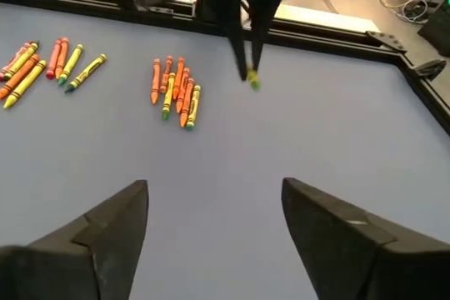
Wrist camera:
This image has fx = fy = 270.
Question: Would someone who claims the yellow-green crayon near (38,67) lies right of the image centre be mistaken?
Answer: yes

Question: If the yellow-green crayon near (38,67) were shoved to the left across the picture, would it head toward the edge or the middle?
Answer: the edge

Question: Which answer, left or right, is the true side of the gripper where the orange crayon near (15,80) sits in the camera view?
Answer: left

